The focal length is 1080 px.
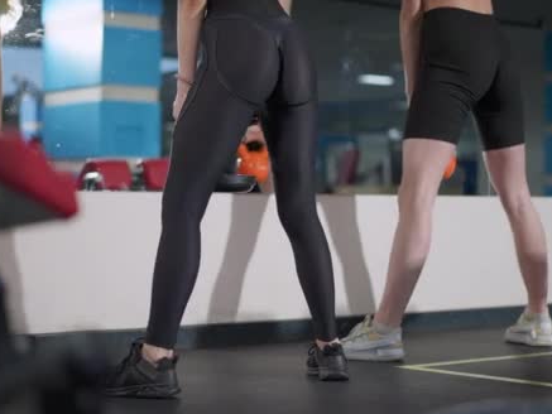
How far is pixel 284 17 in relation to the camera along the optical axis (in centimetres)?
250

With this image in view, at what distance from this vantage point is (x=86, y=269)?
306 cm

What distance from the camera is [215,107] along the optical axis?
2.35m

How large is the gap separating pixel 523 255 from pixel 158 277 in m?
1.40

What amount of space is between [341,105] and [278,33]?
36.9ft

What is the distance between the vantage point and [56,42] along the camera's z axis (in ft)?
12.5

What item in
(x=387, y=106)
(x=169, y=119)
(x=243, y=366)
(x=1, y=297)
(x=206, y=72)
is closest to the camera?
(x=1, y=297)

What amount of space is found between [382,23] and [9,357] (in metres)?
11.1

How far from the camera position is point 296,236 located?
2.53 meters

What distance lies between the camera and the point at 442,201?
3945mm

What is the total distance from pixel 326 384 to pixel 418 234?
0.62 metres

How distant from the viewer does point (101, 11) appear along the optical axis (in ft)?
13.4

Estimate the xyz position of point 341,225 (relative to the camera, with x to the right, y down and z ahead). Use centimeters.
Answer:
(22, 6, 368)

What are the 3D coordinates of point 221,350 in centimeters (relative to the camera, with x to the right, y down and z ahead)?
(-16, 43, 325)

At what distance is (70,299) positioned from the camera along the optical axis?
3.01 m

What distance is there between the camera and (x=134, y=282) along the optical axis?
3160mm

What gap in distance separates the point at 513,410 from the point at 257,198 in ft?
8.04

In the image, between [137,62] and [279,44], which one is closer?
[279,44]

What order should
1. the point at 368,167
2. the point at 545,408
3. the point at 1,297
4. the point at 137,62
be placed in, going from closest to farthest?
the point at 545,408 < the point at 1,297 < the point at 137,62 < the point at 368,167

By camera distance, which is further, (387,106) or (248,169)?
(387,106)

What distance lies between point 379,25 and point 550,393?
1003 cm

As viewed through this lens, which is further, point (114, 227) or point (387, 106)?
point (387, 106)

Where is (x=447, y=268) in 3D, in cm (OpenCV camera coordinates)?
(63, 23, 397)
